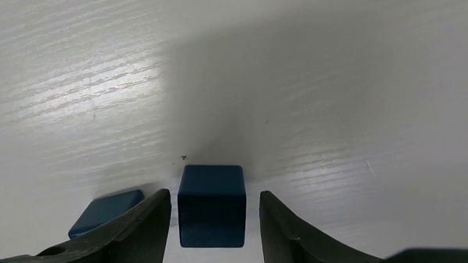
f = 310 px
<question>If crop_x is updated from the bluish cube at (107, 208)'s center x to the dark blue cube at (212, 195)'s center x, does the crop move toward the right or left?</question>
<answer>right</answer>
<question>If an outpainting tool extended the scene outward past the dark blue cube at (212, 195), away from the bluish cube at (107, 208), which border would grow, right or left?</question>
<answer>right</answer>
